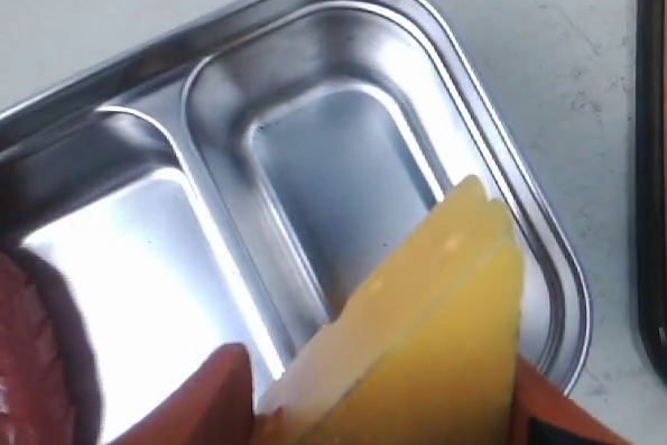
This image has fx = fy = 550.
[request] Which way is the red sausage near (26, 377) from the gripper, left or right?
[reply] Left
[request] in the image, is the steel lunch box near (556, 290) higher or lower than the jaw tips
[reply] Higher
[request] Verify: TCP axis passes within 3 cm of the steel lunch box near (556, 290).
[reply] No
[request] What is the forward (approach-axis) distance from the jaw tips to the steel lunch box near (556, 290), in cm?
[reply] 4.7 cm
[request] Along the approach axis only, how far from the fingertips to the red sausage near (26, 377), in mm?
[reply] 64 mm
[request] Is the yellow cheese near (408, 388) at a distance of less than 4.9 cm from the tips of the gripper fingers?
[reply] Yes
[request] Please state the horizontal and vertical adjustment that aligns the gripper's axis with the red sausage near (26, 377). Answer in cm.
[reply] Left: 11.7 cm and down: 4.1 cm
